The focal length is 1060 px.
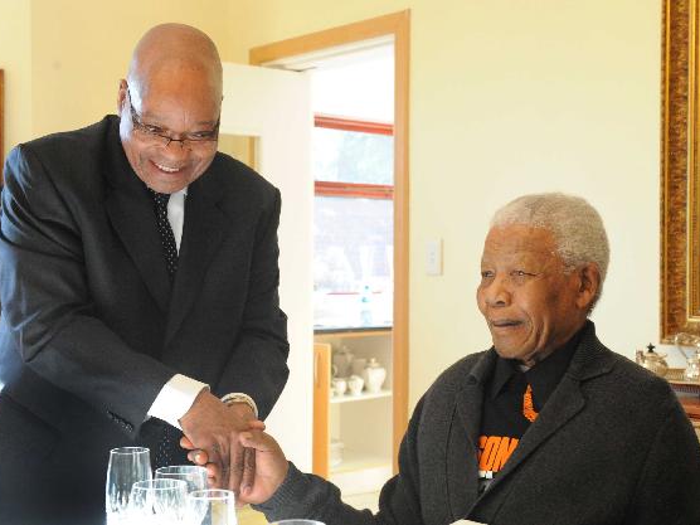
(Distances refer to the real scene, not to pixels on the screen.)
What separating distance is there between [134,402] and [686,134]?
6.15ft

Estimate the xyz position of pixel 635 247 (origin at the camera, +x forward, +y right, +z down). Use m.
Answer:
(3.10, 0.83, -0.04)

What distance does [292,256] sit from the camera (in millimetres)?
4487

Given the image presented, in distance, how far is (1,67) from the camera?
4132 mm

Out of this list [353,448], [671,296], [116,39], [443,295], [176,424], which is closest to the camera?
[176,424]

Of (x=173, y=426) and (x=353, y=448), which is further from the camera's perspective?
(x=353, y=448)

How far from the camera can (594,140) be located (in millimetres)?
3226

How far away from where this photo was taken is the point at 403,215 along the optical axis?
384 centimetres

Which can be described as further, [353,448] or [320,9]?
[353,448]

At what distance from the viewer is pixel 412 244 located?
3813mm

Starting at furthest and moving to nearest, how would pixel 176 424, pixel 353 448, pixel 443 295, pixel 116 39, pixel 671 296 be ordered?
1. pixel 353 448
2. pixel 116 39
3. pixel 443 295
4. pixel 671 296
5. pixel 176 424

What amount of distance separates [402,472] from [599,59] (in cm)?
175

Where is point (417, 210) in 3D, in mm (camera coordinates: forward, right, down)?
(3795, 240, -184)

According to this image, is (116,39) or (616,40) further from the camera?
(116,39)

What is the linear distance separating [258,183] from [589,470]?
875 millimetres

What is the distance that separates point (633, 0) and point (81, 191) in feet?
6.22

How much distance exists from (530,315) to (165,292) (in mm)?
660

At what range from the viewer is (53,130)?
422 cm

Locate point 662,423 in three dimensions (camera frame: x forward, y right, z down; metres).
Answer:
(1.72, 0.51, 0.26)

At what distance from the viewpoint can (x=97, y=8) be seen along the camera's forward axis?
14.3ft

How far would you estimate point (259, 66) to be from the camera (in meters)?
4.53

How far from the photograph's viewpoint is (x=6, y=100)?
13.6 ft

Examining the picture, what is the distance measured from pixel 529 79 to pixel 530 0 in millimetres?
252
